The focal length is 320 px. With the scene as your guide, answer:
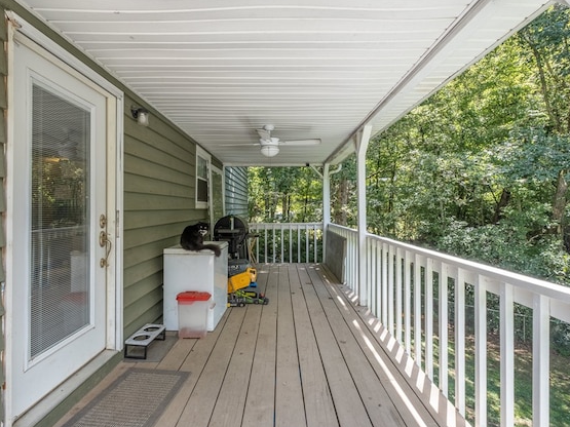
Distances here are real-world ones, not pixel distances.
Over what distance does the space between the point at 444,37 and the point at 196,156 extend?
3729mm

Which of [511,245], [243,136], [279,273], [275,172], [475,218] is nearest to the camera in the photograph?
[243,136]

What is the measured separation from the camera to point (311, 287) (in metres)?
4.91

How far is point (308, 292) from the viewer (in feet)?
15.3

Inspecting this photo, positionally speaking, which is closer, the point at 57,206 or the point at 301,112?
the point at 57,206

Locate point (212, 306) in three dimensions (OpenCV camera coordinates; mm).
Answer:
(-712, 904, 3100)

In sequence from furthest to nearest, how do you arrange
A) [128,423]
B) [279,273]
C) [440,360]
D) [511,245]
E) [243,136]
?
[511,245] → [279,273] → [243,136] → [440,360] → [128,423]

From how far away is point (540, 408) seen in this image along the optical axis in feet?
4.26

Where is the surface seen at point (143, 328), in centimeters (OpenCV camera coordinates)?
(-127, 103, 284)

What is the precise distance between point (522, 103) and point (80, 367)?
31.5 feet

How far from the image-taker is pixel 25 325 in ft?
5.52

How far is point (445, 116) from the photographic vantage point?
9177 mm

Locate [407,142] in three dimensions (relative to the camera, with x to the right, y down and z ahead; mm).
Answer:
(3796, -2224, 9995)

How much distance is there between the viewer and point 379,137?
10652 millimetres

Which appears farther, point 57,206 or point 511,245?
point 511,245

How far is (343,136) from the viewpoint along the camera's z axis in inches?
179

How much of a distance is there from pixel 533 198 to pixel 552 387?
4.14 meters

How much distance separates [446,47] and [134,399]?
289 cm

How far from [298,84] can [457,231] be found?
275 inches

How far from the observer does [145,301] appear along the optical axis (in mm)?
2993

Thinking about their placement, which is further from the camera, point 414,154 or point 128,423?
point 414,154

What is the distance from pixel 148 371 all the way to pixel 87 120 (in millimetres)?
1855

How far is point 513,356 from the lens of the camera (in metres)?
1.48
